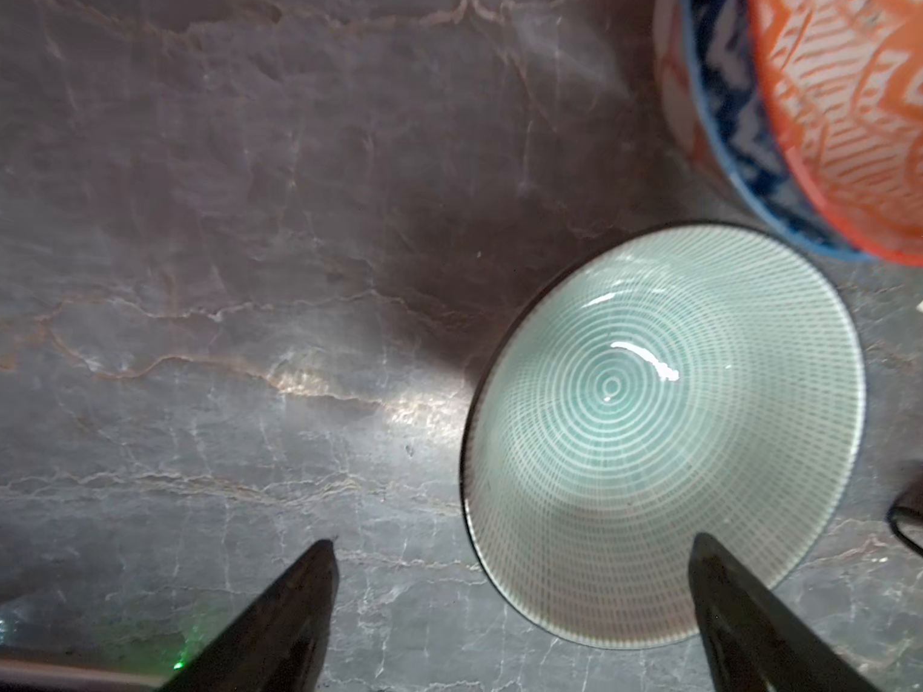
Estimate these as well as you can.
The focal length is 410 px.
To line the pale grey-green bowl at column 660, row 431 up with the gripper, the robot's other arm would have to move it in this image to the left.
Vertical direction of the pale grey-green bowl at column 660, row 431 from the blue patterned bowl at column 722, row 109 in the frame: down
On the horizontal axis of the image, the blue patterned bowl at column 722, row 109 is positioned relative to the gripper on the right.
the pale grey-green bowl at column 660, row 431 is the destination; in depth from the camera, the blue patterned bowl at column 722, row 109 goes farther
